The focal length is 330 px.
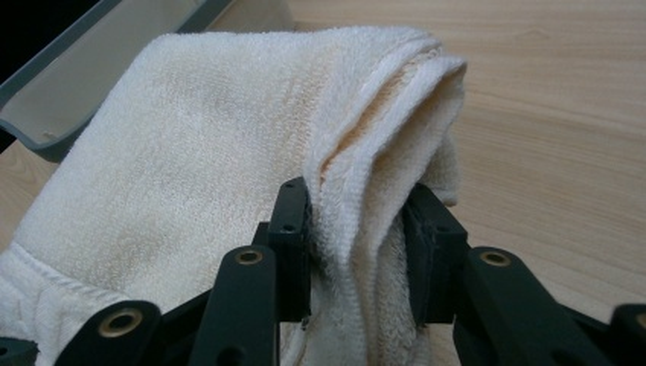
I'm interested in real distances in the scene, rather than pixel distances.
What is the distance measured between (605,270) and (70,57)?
46.9 centimetres

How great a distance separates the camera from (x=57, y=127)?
1.126 ft

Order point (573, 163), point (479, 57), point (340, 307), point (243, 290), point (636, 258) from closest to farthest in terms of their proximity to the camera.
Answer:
1. point (243, 290)
2. point (340, 307)
3. point (636, 258)
4. point (573, 163)
5. point (479, 57)

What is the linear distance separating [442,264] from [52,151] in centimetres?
24.9

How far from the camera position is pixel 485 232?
0.175 m

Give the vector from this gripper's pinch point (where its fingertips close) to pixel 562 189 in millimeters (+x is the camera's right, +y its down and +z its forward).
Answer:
(118, -3, 61)

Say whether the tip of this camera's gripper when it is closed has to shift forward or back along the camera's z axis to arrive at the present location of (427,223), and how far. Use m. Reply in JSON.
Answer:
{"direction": "back", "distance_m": 0.038}

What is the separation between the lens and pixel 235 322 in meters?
0.051

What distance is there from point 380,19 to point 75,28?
0.314 meters

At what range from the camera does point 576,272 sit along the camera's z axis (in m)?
0.152

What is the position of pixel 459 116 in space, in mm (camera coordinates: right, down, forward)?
(92, -44, 222)

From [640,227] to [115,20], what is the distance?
1.570 ft

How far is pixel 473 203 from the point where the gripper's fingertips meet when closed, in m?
0.106

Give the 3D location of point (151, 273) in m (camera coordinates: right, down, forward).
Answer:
(-0.059, 0.031, 0.113)

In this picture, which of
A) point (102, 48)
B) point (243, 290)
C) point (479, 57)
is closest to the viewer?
point (243, 290)

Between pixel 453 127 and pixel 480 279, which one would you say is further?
pixel 453 127

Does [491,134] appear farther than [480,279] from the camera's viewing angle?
Yes

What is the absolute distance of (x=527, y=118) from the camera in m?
0.203

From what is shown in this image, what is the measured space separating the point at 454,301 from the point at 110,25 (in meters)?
0.441

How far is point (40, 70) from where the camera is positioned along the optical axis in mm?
328

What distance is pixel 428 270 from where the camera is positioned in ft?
0.239

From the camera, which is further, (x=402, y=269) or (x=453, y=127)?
(x=453, y=127)

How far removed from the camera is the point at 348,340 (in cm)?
8.1

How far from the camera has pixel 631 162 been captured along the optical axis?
169 millimetres

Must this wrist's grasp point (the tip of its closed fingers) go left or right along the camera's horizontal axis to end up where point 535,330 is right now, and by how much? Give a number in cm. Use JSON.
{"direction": "right", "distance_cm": 2.3}

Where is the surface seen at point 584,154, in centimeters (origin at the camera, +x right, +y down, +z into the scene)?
(14.3, -1.5, 17.9)
